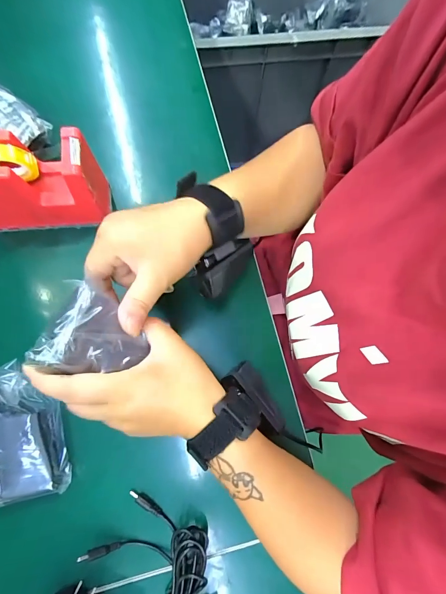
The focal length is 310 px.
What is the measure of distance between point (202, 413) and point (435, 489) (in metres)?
0.169

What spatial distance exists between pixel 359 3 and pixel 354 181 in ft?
2.761

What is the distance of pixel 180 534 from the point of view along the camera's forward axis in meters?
0.234

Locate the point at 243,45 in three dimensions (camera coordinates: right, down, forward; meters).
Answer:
(0.034, -0.403, 0.583)

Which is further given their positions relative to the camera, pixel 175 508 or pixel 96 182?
pixel 96 182

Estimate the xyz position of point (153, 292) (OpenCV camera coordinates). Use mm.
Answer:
(-53, 2, 238)

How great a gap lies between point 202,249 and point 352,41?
1.882 ft

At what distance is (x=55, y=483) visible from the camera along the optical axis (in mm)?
243

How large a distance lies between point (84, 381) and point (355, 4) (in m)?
1.005

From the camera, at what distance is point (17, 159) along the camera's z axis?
0.965 ft

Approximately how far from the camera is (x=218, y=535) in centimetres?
25.0

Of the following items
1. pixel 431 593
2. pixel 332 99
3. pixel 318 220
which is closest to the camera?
pixel 431 593

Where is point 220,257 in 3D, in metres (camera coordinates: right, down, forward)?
(-0.002, -0.030, 0.284)

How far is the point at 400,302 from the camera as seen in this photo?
0.661 ft

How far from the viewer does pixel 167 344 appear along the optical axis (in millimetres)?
236

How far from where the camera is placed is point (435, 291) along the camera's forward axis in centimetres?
18.2

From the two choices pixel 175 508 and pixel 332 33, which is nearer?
pixel 175 508

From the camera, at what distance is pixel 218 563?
0.803 ft

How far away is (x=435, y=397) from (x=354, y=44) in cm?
66.0

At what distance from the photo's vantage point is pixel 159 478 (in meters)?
0.283

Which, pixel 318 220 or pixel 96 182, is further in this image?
pixel 96 182

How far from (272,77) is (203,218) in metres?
0.540

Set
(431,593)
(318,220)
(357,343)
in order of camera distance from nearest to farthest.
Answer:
(431,593) → (357,343) → (318,220)
